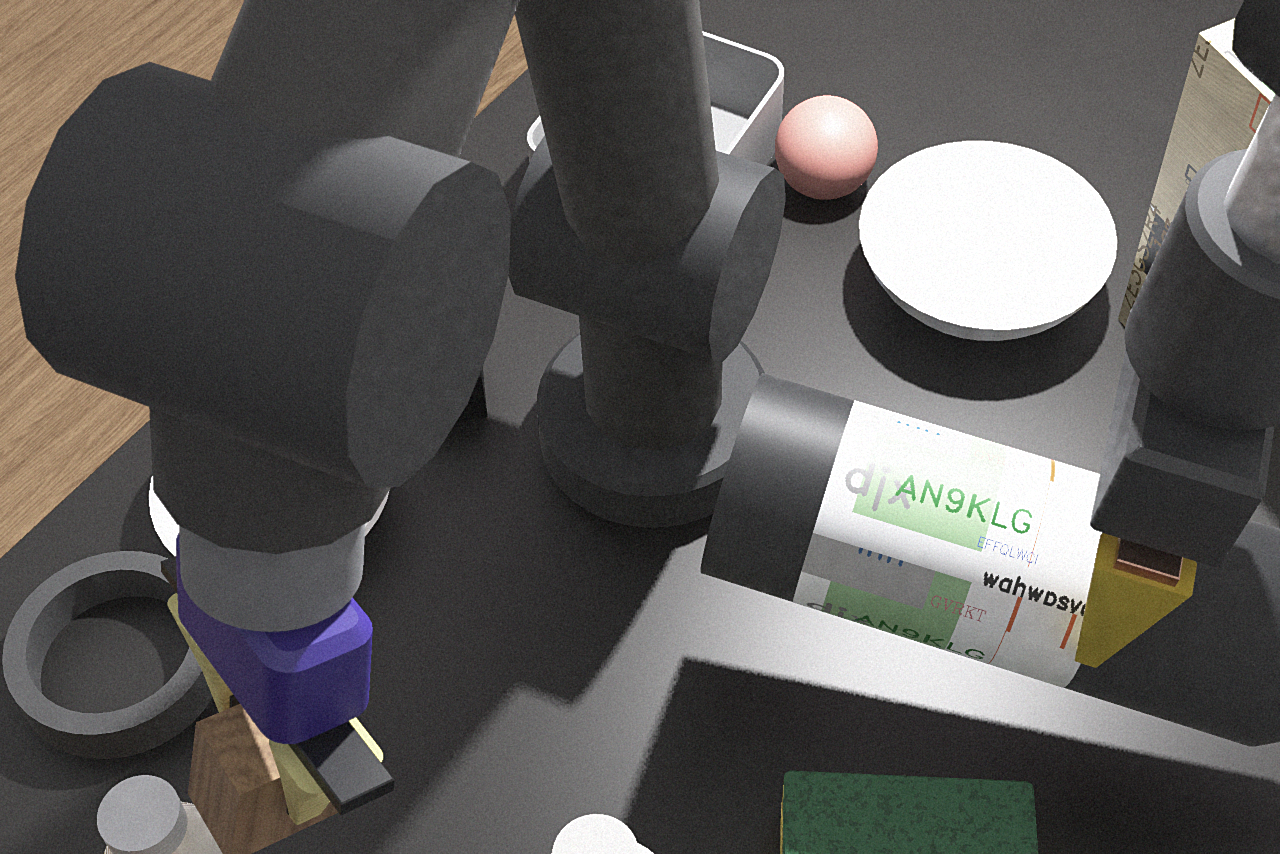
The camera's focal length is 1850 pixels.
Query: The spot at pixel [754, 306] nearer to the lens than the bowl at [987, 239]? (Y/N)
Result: Y
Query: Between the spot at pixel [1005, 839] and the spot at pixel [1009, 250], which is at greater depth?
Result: spot at pixel [1009, 250]
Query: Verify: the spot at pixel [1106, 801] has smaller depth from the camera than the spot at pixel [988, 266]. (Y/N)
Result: Y
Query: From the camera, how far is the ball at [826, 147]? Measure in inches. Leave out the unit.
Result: 39.1
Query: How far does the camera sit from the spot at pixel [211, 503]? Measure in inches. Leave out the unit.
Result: 19.7
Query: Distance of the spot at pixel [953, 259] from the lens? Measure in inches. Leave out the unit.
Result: 39.5
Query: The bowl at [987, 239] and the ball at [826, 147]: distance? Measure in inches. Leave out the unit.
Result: 4.1
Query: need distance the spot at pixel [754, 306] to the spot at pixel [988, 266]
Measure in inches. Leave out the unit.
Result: 8.3
